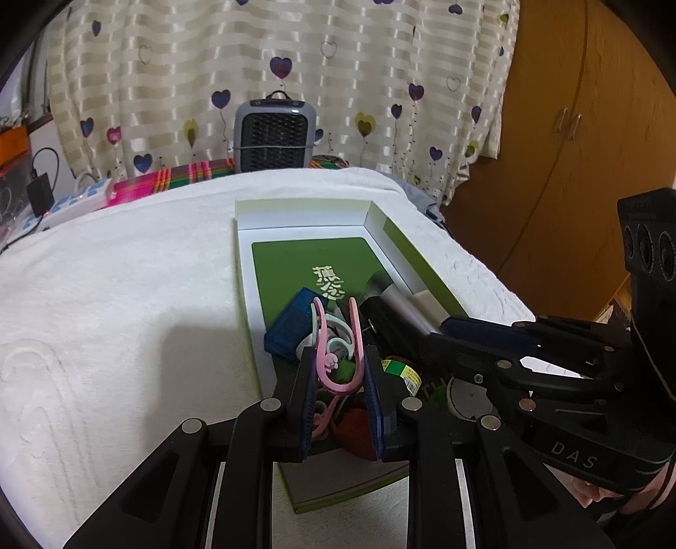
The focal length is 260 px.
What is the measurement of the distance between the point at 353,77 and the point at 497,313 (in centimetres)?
67.8

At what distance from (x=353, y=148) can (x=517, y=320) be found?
26.59 inches

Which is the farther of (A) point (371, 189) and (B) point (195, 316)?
(A) point (371, 189)

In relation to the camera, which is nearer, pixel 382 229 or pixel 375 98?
pixel 382 229

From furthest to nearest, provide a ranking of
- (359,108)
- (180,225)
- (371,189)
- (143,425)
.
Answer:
(359,108) → (371,189) → (180,225) → (143,425)

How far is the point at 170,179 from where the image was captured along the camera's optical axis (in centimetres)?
35.4

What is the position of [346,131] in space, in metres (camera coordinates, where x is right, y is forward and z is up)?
(0.028, 0.664, 0.453)

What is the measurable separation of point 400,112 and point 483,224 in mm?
521

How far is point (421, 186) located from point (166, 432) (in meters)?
0.971

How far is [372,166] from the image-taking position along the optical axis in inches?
29.16

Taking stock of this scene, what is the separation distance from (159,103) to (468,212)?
105.7cm

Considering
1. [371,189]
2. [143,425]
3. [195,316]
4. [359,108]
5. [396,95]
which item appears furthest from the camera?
[359,108]

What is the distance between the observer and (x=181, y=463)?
48 mm

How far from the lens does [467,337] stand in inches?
5.27

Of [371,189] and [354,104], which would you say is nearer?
[371,189]

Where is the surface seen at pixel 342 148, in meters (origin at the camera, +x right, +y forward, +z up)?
(0.014, 0.706, 0.416)

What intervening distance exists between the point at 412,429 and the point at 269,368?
105 mm

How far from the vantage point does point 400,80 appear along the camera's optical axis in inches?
21.07

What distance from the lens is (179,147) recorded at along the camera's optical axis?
1.529ft

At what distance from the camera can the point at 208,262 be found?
0.210 meters

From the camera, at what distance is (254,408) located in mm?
74

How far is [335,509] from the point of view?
9.8cm

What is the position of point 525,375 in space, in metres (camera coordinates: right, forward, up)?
(0.077, 0.081, -0.036)
